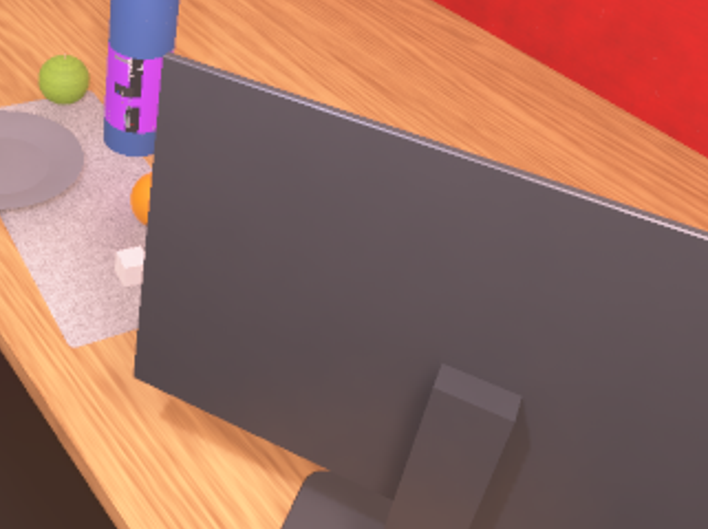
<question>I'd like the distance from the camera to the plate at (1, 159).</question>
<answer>approximately 121 centimetres</answer>
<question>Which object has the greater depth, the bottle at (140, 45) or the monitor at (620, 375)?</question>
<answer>the bottle</answer>
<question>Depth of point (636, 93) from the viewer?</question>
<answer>approximately 160 centimetres</answer>
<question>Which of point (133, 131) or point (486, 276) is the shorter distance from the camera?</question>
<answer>point (486, 276)</answer>
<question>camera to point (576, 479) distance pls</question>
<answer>approximately 74 centimetres</answer>
